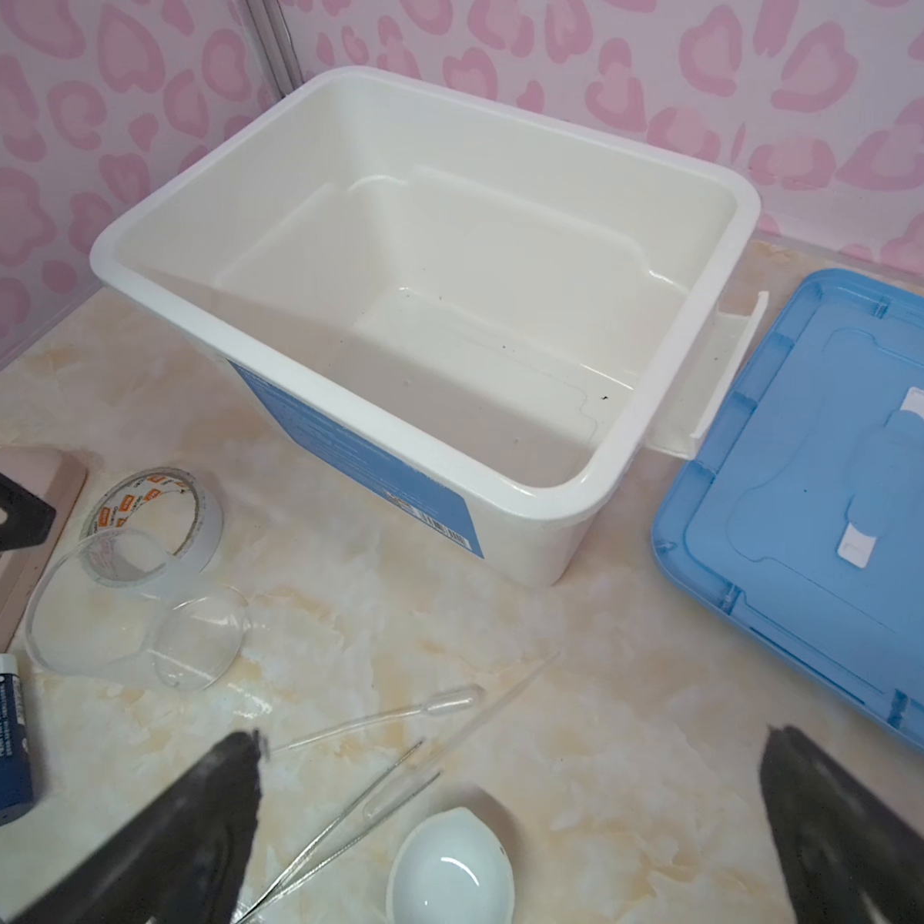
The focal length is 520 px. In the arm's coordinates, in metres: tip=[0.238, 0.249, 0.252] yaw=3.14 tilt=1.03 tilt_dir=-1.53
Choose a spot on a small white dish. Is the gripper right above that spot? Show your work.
Small white dish: at (453, 872)
Spot straight below the gripper: (536, 795)
Offset right in the picture ~ -0.044 m
Offset up in the picture ~ -0.033 m
Picture right, in the arm's axes = (cos(yaw), sin(yaw)) = (cos(3.14), sin(3.14)) = (-1.000, 0.002)
Picture up, in the arm's axes = (-sin(yaw), cos(yaw)) = (-0.002, -1.000)
Move = offset right * picture right + offset up * picture up = -0.044 * (-1.000, 0.002) + (-0.033) * (-0.002, -1.000) = (0.044, 0.033) m
New position = tip + move = (0.238, 0.249) + (0.044, 0.033) = (0.282, 0.282) m
Distance to move = sqrt(0.044**2 + 0.033**2) = 0.055 m
Lined up (within 0.02 m)? 0.055 >= 0.02, so no
